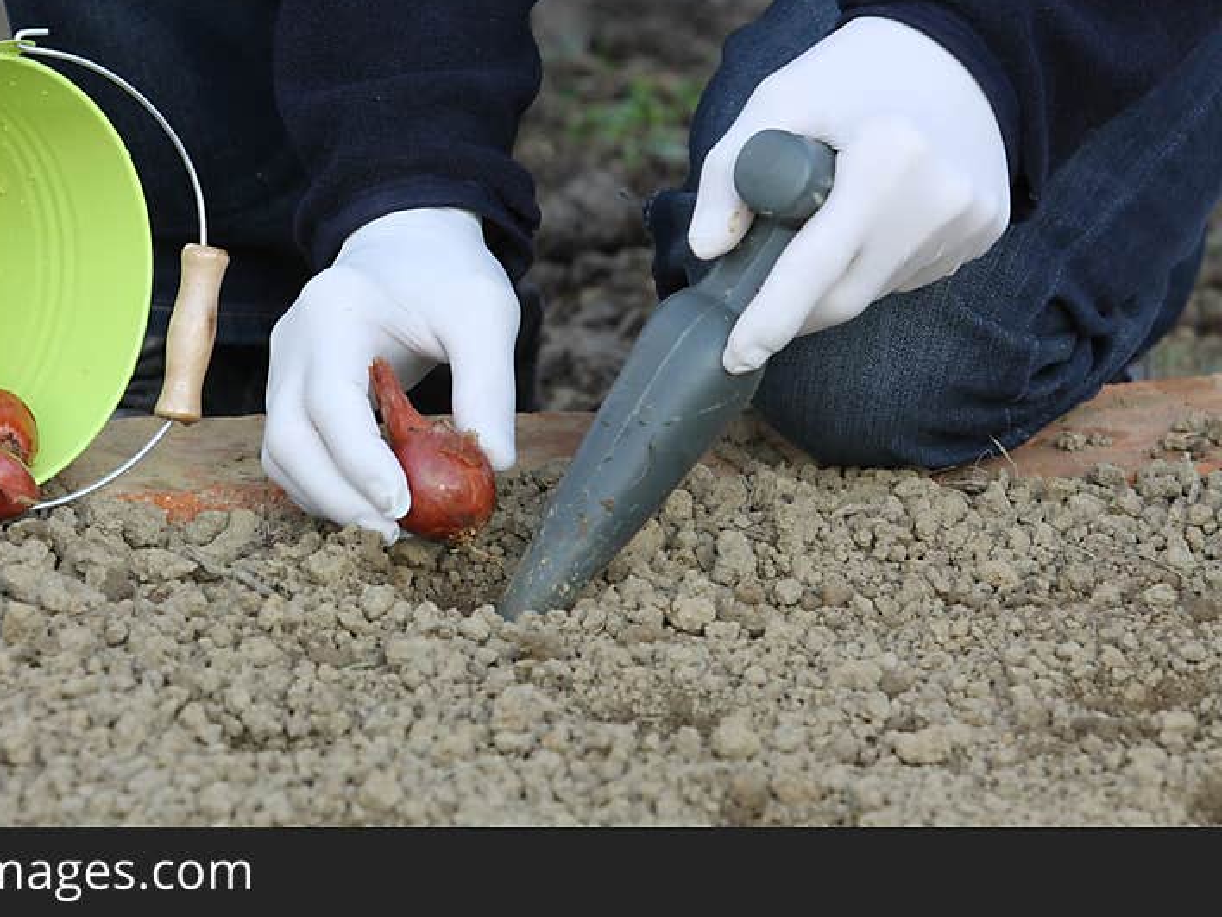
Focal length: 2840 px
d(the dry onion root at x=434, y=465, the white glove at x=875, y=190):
17.1cm
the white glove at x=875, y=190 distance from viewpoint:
87.1cm
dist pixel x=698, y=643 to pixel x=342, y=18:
27.2cm
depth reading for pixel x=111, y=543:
95.0cm
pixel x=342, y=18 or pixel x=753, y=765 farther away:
pixel x=342, y=18
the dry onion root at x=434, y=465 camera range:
92.8cm
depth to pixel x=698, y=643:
89.2cm
